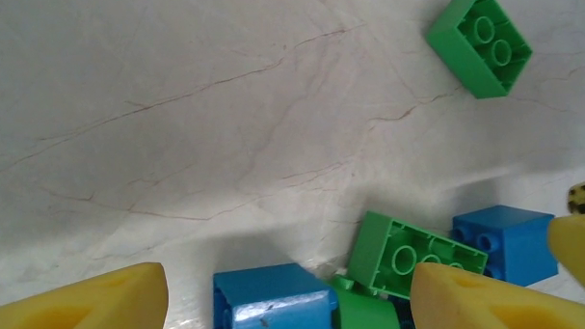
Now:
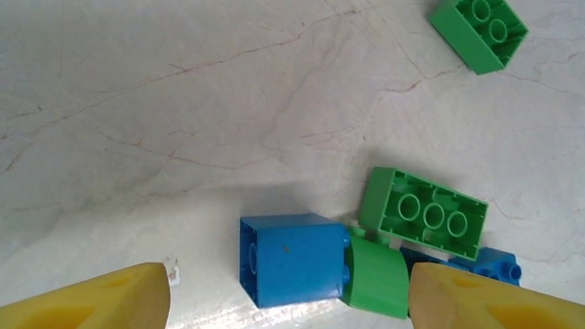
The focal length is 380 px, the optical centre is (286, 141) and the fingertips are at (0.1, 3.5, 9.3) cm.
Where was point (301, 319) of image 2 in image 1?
out of view
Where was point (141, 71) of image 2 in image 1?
[91, 111]
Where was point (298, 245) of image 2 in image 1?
[279, 317]
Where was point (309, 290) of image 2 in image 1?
out of view
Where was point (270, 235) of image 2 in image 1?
[247, 310]
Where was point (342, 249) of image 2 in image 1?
[329, 313]
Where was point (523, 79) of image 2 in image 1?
[522, 99]
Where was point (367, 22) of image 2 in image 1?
[358, 42]
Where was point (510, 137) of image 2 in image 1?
[507, 164]
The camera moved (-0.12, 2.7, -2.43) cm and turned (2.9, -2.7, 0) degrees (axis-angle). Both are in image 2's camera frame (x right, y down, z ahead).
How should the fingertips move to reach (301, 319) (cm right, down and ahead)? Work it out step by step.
In image 1: out of view, so can't triangulate
Depth ≈ 18.7 cm
Right of the camera = (x − centre x) × depth / focal length = (301 − 286) × 18.7 / 380 = 0.7 cm
Down from the camera = (y − centre y) × depth / focal length = (319 − 141) × 18.7 / 380 = 8.8 cm
From the fingertips = (right, down, depth) − fingertips = (0.7, 8.8, 18.7) − (0.1, 3.5, 9.3) = (0.6, 5.3, 9.4) cm
Between the fingers? no
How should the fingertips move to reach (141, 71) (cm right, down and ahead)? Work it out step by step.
In image 1: (91, 111)
Lens distortion: small
Corrected for the turn = (91, 111) rotated by (-2.9, 2.7, 0) degrees = (114, 131)
Parallax in y = 131 − 71 = 60 px
Pixels from centre = 131 − 141 = -10 px
Depth = (focal length × move down − pixels from centre × move ahead) / parallax = (380 × 2.7 − (-10) × (-2.43)) / 60 = (1026 − 24.3) / 60 = 1001.7 / 60 = 16.7 cm
Right of the camera = (x − centre x) × depth / focal length = (141 − 286) × 16.7 / 380 = -6.4 cm
Down from the camera = (y − centre y) × depth / focal length = (71 − 141) × 16.7 / 380 = -3.1 cm
From the fingertips = (right, down, depth) − fingertips = (-6.4, -3.1, 16.7) − (0.1, 3.5, 9.3) = (-6.5, -6.6, 7.4) cm
Between the fingers? no
